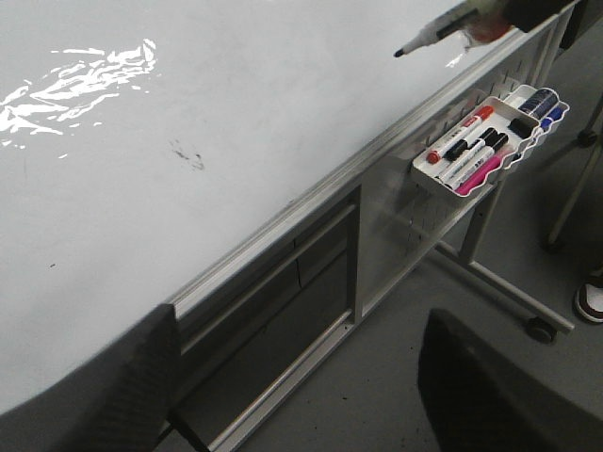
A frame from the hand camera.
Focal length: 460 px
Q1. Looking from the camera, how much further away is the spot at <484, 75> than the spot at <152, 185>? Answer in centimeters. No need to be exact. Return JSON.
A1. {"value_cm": 20}

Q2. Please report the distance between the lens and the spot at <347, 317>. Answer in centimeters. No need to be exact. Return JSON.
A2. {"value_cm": 76}

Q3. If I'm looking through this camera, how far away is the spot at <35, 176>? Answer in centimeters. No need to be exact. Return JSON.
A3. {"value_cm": 29}

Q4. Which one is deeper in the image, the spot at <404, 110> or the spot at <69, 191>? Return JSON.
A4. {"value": "spot at <404, 110>"}

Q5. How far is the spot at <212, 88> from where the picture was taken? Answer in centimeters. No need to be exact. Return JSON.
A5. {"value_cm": 34}

